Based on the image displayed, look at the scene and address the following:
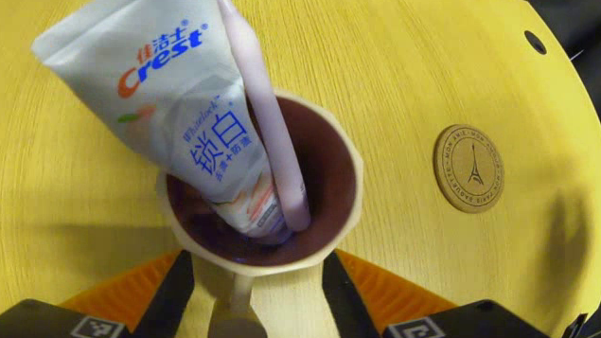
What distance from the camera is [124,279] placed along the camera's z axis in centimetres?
10.9

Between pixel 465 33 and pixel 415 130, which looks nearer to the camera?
pixel 415 130

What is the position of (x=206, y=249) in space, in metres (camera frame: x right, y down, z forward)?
(-0.031, 0.032, 0.098)

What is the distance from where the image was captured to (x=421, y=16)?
11.67 inches

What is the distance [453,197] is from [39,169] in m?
0.327

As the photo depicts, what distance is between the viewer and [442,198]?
0.236 meters

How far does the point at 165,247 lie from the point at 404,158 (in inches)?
7.53

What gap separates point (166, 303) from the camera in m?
0.103

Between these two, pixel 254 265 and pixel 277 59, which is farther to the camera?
pixel 277 59

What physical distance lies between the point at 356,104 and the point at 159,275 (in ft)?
0.646

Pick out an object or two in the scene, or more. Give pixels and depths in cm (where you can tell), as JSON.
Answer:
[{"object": "cup", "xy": [332, 182]}, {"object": "toothpaste", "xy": [167, 87]}, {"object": "table", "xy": [35, 190], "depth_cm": 15.6}, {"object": "round coaster", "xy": [469, 169], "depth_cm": 24.9}, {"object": "pale toothbrush", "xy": [242, 49]}]

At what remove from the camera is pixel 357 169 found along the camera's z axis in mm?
114

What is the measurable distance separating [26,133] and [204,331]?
8.33 inches

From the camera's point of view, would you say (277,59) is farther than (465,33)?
No

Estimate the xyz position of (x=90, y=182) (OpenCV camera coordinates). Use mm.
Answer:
(-141, 16, 171)

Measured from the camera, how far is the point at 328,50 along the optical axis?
0.808ft

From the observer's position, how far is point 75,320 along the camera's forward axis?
65mm

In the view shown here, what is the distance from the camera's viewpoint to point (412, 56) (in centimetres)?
27.1
